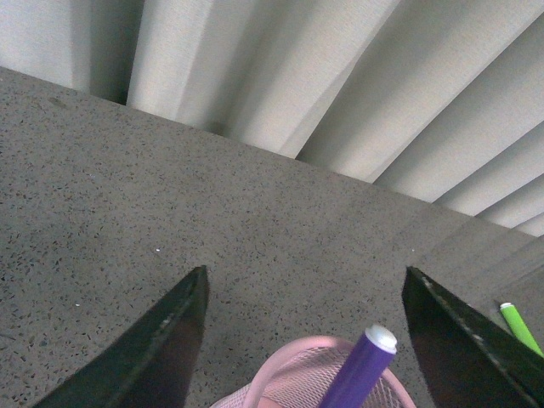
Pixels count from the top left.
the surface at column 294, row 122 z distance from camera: 14.7 inches
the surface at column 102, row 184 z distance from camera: 10.5 inches
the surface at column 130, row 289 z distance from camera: 8.8 inches
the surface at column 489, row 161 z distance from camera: 19.2 inches
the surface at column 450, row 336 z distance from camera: 3.0 inches
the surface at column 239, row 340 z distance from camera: 9.3 inches
